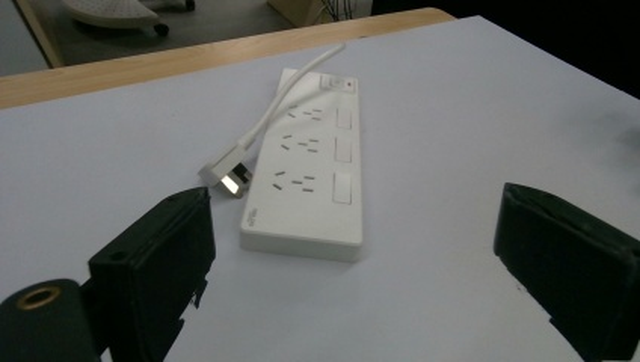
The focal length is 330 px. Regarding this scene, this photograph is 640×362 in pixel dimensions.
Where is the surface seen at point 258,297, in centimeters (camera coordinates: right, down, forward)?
(-4.1, 7.7, 21.7)

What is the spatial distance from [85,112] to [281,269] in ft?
0.82

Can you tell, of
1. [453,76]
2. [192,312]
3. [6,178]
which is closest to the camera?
[192,312]

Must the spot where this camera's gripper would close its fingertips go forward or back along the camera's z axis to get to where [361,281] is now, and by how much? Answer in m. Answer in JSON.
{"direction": "forward", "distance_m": 0.120}

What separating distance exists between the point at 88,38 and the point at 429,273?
1.97 meters

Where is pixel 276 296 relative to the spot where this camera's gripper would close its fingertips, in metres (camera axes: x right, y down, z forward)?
(-0.039, 0.070, 0.105)

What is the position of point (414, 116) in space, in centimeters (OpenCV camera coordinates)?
(10.8, -7.4, 37.5)

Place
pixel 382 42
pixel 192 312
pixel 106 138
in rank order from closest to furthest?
pixel 192 312 < pixel 106 138 < pixel 382 42

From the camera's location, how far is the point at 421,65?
0.46 m

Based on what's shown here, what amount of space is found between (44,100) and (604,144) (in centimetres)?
63.5

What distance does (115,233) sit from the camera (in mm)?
233

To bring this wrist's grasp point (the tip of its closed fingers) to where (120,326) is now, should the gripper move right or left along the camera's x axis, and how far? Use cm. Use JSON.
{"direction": "left", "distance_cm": 4.7}

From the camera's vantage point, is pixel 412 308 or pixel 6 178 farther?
pixel 6 178

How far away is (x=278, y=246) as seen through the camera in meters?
0.23

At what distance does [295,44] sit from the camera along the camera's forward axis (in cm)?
49.8

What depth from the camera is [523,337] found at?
0.722ft

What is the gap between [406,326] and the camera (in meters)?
0.22

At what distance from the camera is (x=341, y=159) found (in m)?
0.28

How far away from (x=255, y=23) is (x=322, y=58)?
1.83 m

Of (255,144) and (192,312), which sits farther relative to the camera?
(255,144)

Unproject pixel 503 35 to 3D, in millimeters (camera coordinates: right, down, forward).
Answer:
(321, -257, 571)

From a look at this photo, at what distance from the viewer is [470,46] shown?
52.3cm

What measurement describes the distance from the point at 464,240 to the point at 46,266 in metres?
0.30

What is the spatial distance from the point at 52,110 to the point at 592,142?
585mm

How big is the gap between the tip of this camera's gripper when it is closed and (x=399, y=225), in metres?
0.17

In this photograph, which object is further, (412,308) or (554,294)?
(412,308)

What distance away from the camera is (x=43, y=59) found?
46.69 inches
